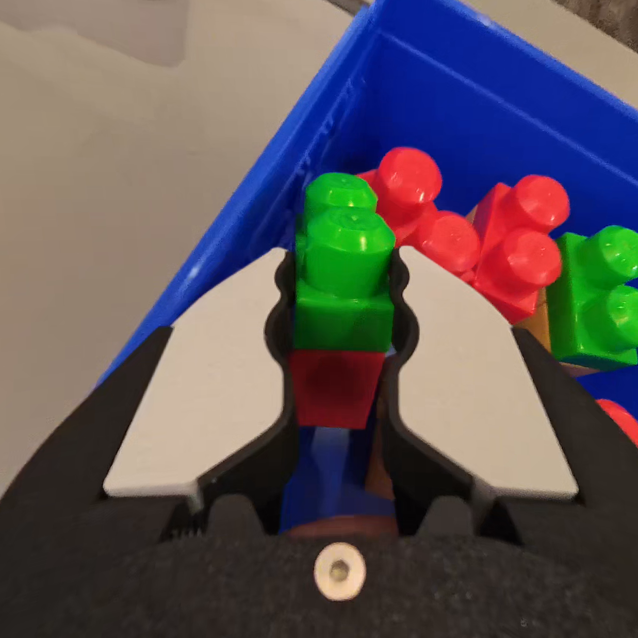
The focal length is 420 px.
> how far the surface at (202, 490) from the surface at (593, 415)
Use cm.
Just about 6.6 centimetres.
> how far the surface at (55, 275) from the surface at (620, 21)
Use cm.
Just about 254.2 centimetres.
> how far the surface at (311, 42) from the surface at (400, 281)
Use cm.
Just about 24.9 centimetres.
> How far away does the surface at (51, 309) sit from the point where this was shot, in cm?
Around 19.1 centimetres.
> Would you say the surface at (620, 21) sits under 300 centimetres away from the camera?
Yes.
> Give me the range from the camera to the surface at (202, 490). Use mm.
I'd say 66 millimetres.
